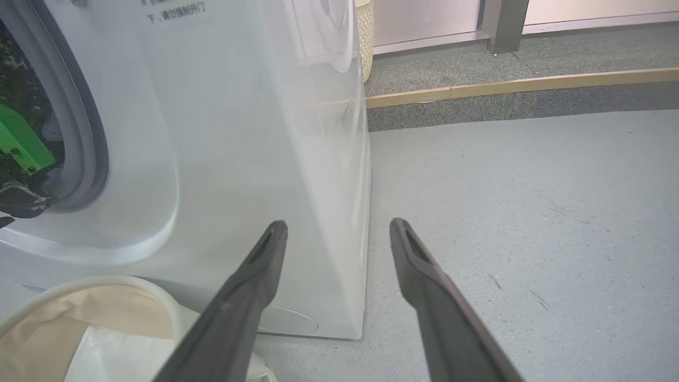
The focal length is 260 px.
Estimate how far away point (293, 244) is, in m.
0.211
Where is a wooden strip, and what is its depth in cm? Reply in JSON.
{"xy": [531, 84], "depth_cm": 68.7}
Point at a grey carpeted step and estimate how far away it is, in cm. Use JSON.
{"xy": [531, 52], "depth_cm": 79.6}
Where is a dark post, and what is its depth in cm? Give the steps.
Location: (503, 24)
Edge pixels: (482, 25), (523, 27)
Size in pixels = √((523 − 482)² + (27 − 25)²) = 41 px
Real size ≈ 12.9 cm
Distance = focal length × real size / size in pixels = 260 × 12.9 / 41 = 81.8 cm
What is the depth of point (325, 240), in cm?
20.5
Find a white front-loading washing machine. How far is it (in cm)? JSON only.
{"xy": [238, 159], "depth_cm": 15.7}
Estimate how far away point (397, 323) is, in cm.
41.1
